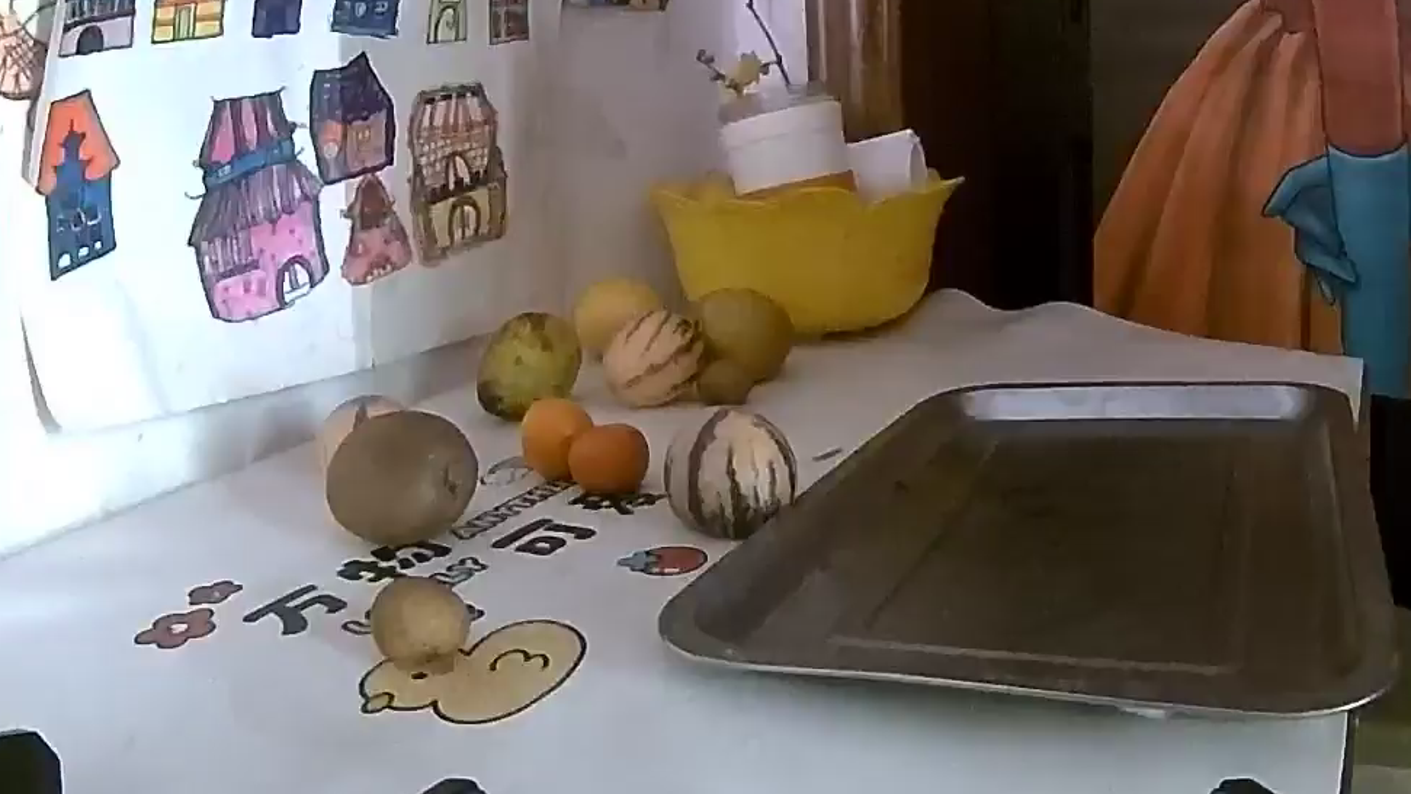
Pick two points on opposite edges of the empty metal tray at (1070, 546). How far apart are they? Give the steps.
True span ≈ 21.6 cm
Opposite edges: (704, 571), (1379, 539)
Span in the image = √((1379 - 704)² + (571 - 539)²) = 676 px
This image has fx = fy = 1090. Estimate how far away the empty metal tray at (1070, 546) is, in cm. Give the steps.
Distance from the camera = focal length · true span / span in the image = 1090 · 21.6 / 676 = 34.8 cm
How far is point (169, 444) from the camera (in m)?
0.443
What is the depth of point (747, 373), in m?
0.566
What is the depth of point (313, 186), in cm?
48.4
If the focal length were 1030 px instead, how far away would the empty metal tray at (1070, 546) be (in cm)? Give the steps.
Distance from the camera = focal length · true span / span in the image = 1030 · 21.6 / 676 = 32.9 cm
